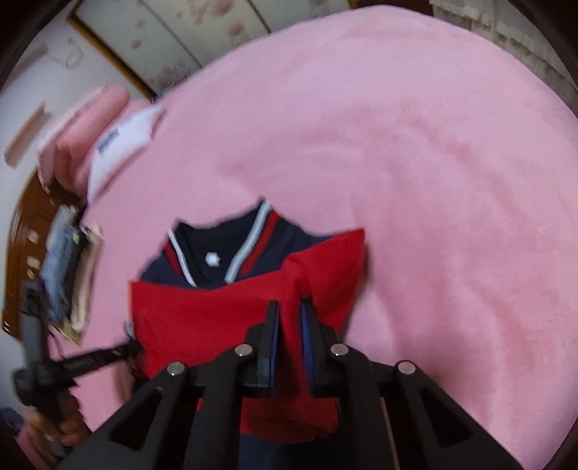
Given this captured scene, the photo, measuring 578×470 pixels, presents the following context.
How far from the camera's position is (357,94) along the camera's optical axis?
23.1 cm

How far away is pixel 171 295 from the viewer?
0.678ft

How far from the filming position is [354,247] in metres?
0.14

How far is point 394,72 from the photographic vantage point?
224 mm

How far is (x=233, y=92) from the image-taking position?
418 millimetres

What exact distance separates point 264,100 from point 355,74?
6.37 inches

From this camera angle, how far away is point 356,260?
0.439 ft

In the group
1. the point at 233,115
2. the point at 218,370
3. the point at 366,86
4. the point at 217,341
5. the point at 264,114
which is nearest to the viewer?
the point at 218,370

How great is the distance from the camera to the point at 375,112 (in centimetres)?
20.6

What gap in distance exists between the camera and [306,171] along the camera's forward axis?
21.3 cm

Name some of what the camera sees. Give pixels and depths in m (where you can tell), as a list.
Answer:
- pink blanket [434,181]: 0.149 m
- pink pillow [90,119]
- wooden headboard [25,231]
- white folded cloth [123,148]: 0.582 m

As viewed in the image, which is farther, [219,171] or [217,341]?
[219,171]

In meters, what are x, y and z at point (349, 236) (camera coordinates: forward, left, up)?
(0.143, -0.041, 0.007)

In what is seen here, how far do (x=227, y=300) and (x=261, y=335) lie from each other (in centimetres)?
7.9

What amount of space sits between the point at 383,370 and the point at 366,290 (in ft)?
0.28

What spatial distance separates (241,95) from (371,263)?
1.432ft

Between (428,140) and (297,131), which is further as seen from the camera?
(297,131)

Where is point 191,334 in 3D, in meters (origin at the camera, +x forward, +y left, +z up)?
(0.165, 0.083, -0.075)
